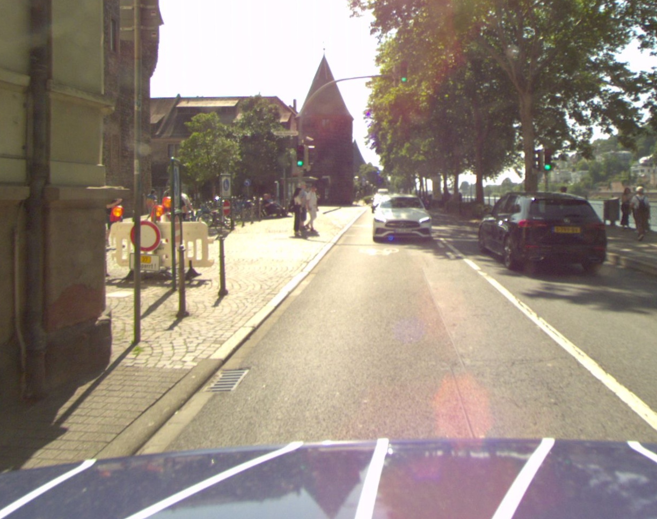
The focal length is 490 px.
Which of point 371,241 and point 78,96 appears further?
point 371,241

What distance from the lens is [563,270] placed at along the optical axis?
7.87 m

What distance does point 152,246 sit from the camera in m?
9.39

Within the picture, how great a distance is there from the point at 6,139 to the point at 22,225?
24.7 inches

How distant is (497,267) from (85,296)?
856 centimetres

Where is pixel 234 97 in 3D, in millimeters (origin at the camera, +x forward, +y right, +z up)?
(73184, -13468, 24399)

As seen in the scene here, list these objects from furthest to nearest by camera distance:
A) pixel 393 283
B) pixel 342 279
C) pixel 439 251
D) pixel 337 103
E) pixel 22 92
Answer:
pixel 337 103 > pixel 439 251 > pixel 342 279 > pixel 393 283 > pixel 22 92

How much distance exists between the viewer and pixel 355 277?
9424 millimetres

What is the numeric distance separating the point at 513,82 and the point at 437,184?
134 ft

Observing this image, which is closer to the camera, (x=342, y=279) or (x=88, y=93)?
(x=88, y=93)

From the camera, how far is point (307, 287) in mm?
8947

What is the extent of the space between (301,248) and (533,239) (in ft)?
24.3

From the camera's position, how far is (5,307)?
382 cm

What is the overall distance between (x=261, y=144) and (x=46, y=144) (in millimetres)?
24879

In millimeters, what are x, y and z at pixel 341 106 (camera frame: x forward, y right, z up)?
(63334, 2192, 20403)

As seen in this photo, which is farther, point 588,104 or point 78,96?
point 588,104

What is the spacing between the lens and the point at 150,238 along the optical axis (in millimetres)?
9357

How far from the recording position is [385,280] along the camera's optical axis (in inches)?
367

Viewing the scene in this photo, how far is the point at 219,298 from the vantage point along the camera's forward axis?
830cm

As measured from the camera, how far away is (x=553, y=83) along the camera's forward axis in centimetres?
2131

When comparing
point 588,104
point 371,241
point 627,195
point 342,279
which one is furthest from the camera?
point 588,104

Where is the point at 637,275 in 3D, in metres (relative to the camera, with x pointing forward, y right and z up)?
(9.11, 6.17, -0.32)

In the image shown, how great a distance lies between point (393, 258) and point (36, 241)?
911cm
